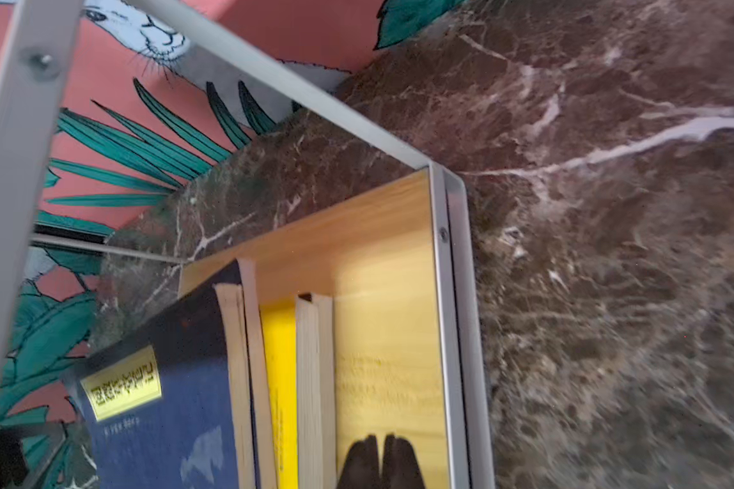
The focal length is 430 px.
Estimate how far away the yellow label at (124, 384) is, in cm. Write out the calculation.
Real span ≈ 3.0 cm
Edge pixels: (115, 363), (134, 407)
Span in the image = sqrt((134 - 115)^2 + (407 - 363)^2) = 48 px
Depth = focal length * real span / span in the image = 430 * 3.0 / 48 = 26.9 cm
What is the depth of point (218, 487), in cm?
19.3
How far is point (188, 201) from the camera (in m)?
0.52
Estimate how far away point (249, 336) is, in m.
0.22
